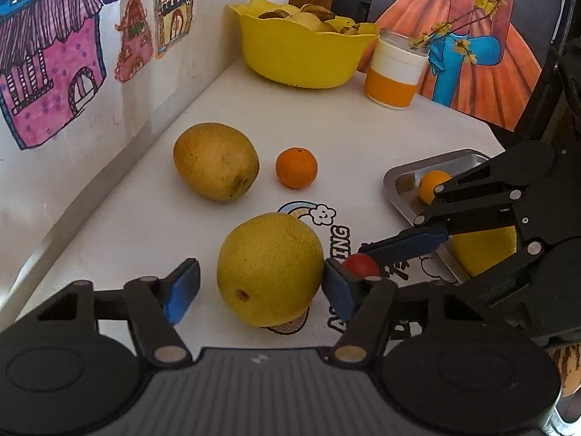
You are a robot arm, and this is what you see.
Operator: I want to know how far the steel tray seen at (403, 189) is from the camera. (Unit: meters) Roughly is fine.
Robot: 0.26
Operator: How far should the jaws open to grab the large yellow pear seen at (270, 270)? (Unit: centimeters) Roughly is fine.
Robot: 5
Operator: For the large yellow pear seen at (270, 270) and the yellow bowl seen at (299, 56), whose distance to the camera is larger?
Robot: yellow bowl
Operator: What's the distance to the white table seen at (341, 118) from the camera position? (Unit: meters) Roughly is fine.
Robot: 0.36
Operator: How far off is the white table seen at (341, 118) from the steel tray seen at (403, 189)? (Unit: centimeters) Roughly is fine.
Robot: 13
